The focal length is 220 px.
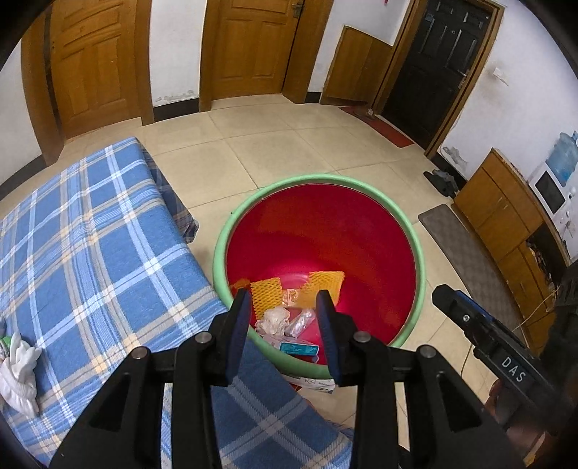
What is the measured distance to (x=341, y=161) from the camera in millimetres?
1322

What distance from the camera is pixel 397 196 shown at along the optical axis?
1.238 meters

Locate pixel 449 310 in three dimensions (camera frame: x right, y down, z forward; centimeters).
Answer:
(12.3, 5.4, 12.8)

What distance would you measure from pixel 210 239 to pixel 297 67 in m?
1.778

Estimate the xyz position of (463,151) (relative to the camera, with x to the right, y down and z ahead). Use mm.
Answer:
(1625, -805, 1431)

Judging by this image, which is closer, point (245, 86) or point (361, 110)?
point (245, 86)

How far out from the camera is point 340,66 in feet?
5.193

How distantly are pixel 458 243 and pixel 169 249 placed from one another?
5.032ft

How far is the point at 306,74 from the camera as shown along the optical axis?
1574mm

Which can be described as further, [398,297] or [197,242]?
[197,242]

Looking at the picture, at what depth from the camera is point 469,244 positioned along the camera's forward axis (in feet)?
3.756

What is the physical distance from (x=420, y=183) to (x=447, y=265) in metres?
0.724

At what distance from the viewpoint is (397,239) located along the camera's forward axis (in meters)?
0.273

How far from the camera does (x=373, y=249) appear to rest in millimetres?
324

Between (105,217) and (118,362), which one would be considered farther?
(105,217)

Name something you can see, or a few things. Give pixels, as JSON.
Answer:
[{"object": "white crumpled tissue", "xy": [18, 375]}]

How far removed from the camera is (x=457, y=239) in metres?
1.140

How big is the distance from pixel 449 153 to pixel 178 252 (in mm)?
2310
